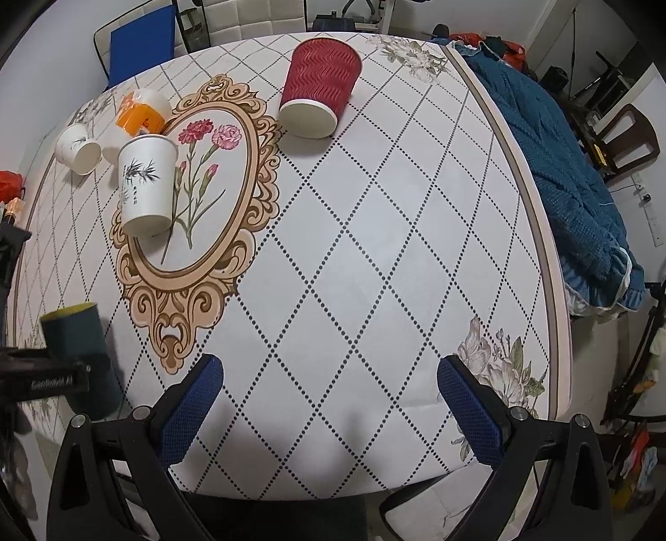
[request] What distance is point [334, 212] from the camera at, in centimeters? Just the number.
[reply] 24.3
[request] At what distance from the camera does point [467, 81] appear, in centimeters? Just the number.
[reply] 32.9
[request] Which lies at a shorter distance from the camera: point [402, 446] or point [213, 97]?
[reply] point [402, 446]
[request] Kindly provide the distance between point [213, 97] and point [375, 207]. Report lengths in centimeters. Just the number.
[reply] 28.0
